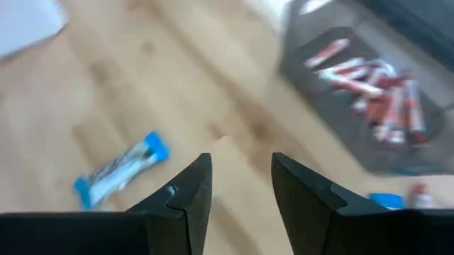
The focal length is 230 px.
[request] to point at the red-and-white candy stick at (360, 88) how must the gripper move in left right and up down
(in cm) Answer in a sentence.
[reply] Move the gripper 13.1 centimeters right and 0.8 centimeters up.
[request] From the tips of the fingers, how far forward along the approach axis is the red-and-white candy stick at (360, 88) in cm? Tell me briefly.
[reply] Approximately 14.6 centimeters.
